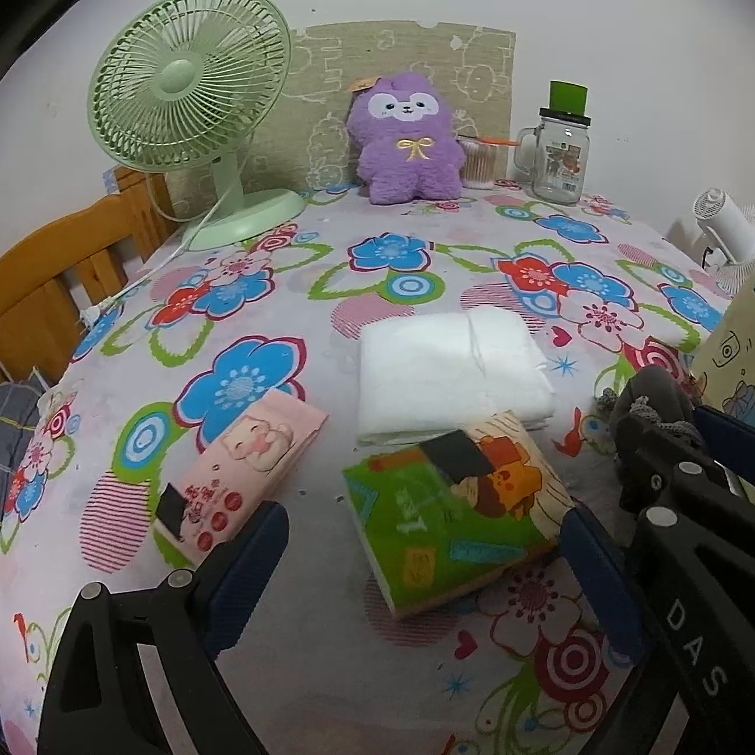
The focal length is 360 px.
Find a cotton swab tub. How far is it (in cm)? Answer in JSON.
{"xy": [480, 166], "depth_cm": 41.8}
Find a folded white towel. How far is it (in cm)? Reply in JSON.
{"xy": [453, 371], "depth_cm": 15.7}
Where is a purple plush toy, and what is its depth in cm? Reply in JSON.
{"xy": [405, 146], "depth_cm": 34.3}
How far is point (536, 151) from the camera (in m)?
0.382
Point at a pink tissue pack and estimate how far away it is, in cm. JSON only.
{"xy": [245, 470], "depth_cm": 13.8}
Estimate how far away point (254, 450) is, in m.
0.144
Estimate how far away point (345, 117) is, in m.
0.390
